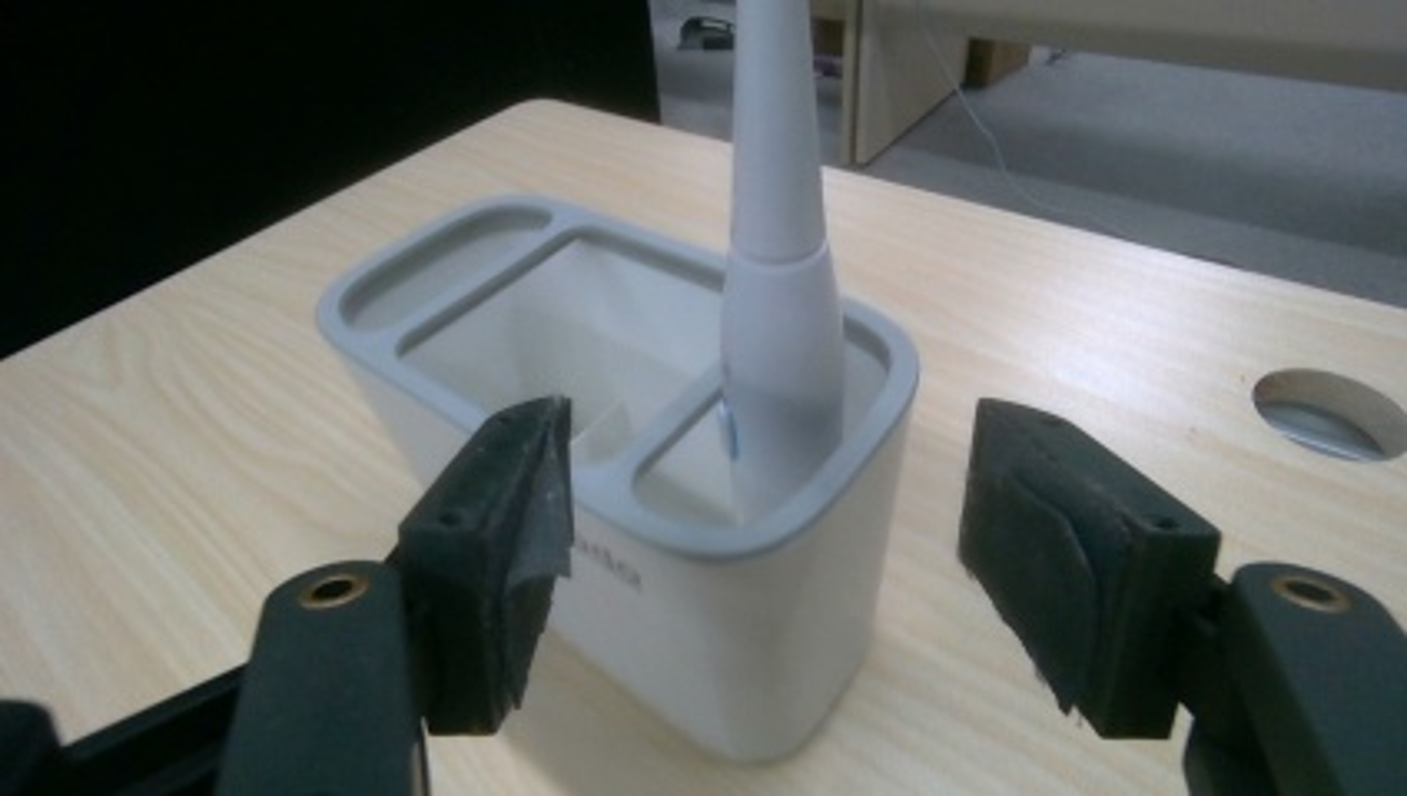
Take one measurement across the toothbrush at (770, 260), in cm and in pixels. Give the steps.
Real size: about 1.8 cm
Edges: (728, 260), (831, 260)
Apparent size = 831 - 728 = 103 px
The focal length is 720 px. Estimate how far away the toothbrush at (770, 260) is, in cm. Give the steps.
Depth = focal length * real size / apparent size = 720 * 1.8 / 103 = 12.6 cm
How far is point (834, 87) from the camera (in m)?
1.784
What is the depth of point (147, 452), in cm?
32.0
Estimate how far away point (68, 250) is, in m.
0.718
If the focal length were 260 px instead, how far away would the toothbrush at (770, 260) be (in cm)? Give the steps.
Depth = focal length * real size / apparent size = 260 * 1.8 / 103 = 4.5 cm
